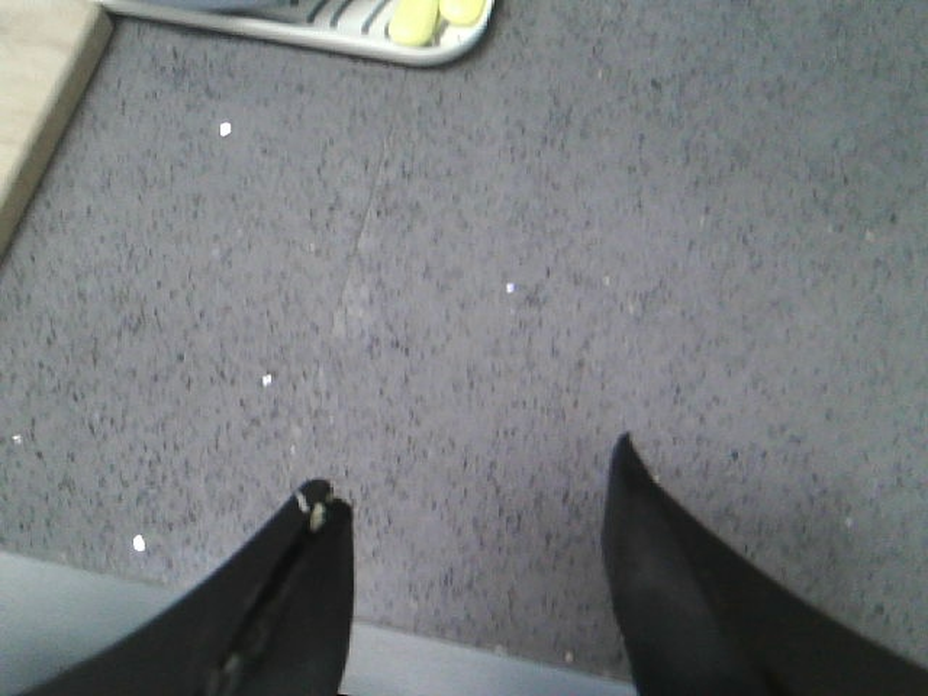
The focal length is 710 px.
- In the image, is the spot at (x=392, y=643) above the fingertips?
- No.
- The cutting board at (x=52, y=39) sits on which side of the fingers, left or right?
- Left.
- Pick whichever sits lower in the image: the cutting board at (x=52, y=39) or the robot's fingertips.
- The robot's fingertips.
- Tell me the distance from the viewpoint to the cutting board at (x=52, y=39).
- 353 millimeters.
